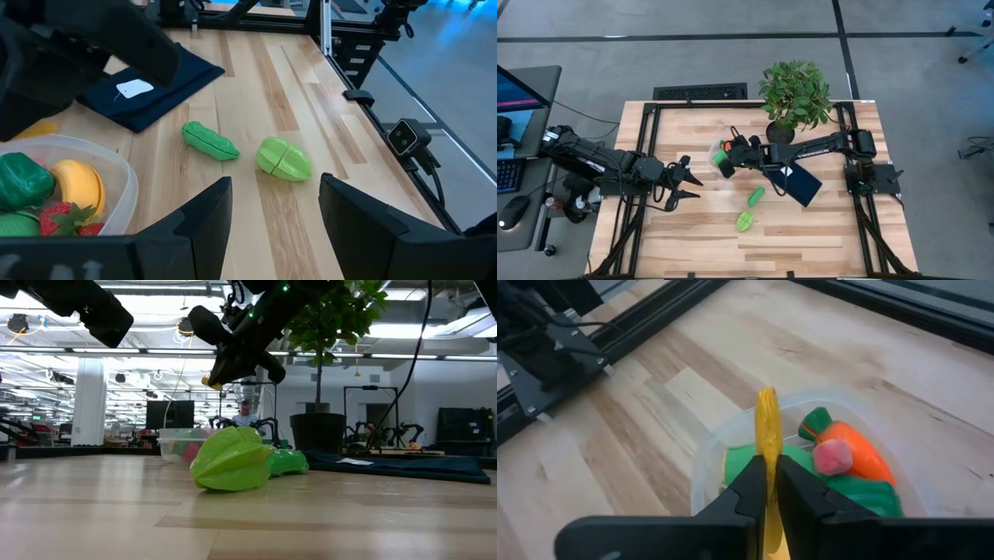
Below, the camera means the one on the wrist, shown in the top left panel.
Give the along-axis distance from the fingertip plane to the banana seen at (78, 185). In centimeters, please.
Roughly 12.8 cm
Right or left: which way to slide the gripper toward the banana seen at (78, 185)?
Left
